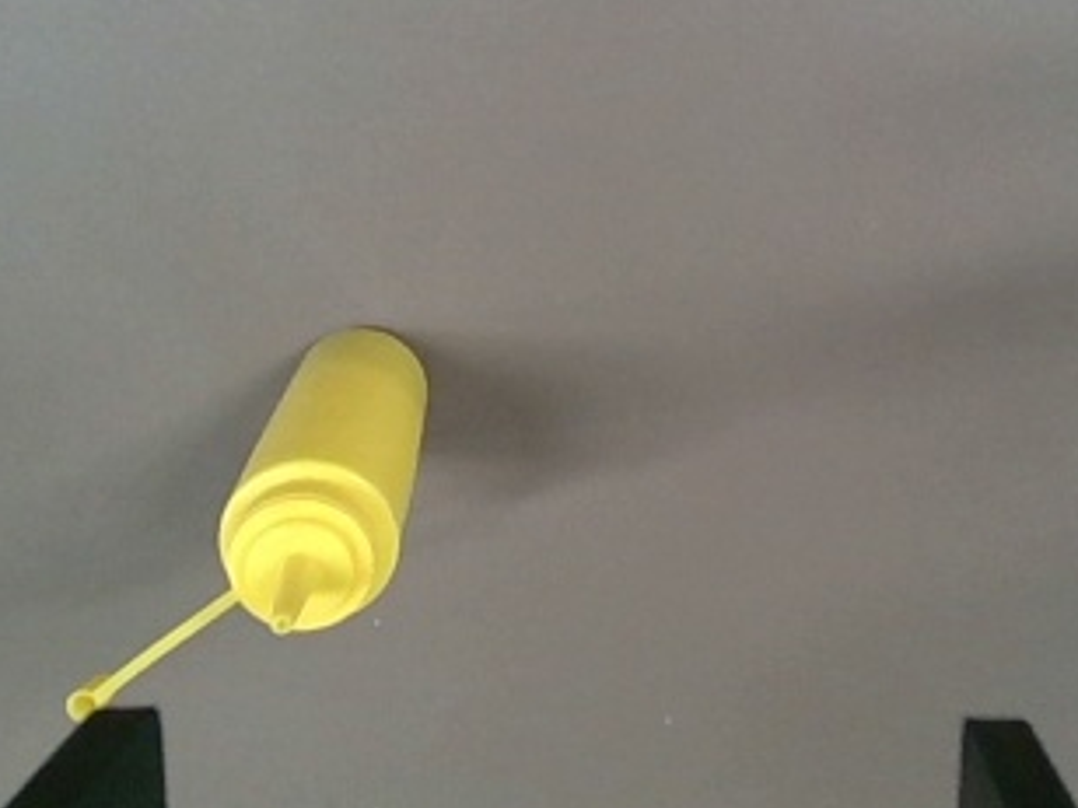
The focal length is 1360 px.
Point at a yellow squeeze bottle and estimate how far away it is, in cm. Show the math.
Position in the image: (316, 508)
Edge pixels: (222, 519), (355, 610)
Size in the image = √((355 − 222)² + (610 − 519)²) = 161 px
Actual size ≈ 4.5 cm
Distance = focal length × actual size / size in the image = 1360 × 4.5 / 161 = 38.0 cm
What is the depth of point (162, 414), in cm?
49.2
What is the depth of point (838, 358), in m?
0.507
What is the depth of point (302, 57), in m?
0.467
